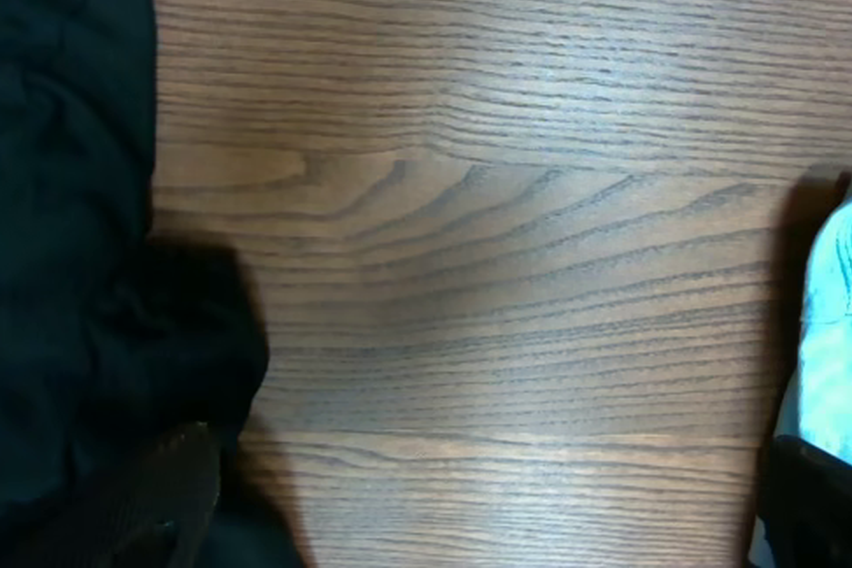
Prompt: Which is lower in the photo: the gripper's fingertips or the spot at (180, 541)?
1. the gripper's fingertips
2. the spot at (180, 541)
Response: 2

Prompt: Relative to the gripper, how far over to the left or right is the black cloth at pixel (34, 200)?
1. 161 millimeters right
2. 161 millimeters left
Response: 2

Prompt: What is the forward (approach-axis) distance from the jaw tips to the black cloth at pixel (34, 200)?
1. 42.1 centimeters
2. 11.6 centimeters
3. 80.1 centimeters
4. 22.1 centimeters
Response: 2

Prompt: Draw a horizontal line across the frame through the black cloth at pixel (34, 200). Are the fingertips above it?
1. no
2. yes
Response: 1

